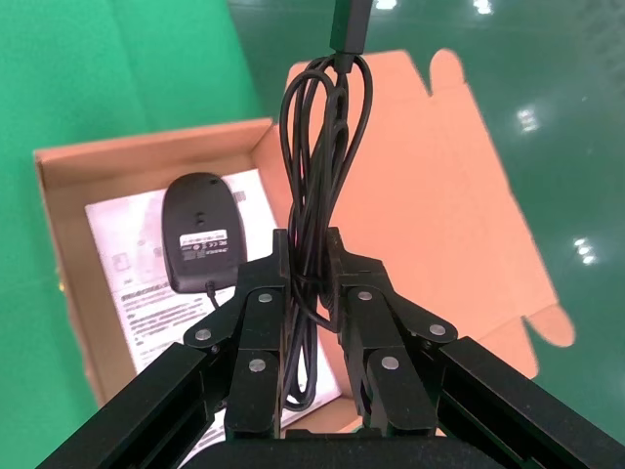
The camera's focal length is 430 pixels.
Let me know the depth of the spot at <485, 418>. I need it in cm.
~9.0 centimeters

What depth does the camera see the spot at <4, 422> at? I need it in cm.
~24.4 centimeters

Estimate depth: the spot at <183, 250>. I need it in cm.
~28.8 centimeters

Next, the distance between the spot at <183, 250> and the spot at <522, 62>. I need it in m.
~0.507 meters

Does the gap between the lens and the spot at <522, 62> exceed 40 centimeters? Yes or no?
yes

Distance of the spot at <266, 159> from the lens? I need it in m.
~0.346 meters

